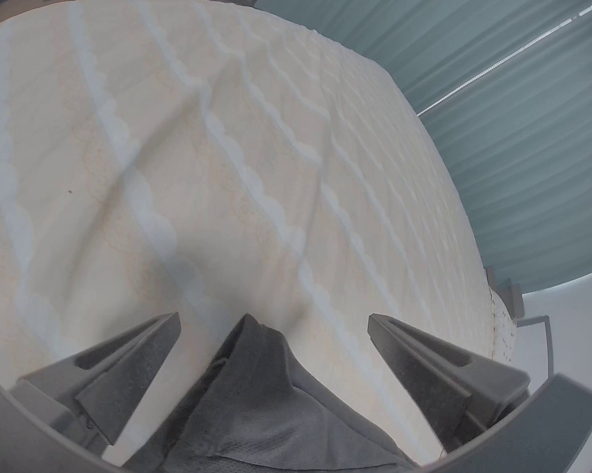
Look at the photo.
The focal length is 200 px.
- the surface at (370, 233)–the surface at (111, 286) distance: 24.0 cm
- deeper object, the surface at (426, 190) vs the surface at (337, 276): the surface at (426, 190)
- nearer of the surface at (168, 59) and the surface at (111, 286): the surface at (111, 286)
